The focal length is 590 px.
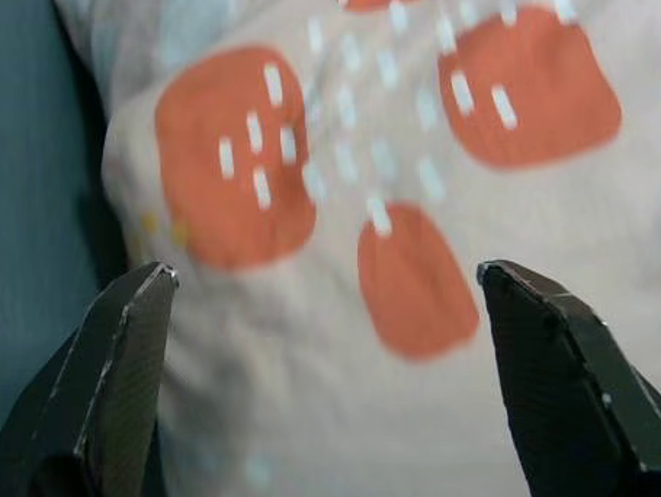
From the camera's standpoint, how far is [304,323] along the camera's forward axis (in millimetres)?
233

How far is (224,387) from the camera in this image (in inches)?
9.62

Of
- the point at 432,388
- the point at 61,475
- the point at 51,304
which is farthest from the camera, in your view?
the point at 51,304

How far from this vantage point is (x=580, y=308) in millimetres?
90

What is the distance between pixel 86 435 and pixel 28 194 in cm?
24.1

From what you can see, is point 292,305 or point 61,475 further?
point 292,305

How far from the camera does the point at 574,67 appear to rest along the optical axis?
0.239 metres

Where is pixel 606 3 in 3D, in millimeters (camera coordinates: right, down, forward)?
(113, -101, 247)

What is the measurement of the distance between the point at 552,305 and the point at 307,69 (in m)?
0.185

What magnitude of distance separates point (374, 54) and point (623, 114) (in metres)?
0.100

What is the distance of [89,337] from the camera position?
8.1 cm

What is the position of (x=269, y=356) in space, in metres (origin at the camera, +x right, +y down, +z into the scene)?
(-0.024, 0.043, 0.236)

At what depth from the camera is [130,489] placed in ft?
0.276

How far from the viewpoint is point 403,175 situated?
0.772ft

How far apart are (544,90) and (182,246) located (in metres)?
0.157

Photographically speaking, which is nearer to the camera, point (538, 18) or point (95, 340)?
point (95, 340)

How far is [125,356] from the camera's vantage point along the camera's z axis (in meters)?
0.082

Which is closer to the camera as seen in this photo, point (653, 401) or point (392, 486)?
point (653, 401)

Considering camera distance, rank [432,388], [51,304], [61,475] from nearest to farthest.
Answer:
[61,475] → [432,388] → [51,304]

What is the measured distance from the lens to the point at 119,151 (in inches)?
9.73

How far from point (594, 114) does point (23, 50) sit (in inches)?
11.20

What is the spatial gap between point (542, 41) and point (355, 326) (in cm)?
13.7

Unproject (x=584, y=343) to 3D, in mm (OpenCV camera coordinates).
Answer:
(34, 13, 83)
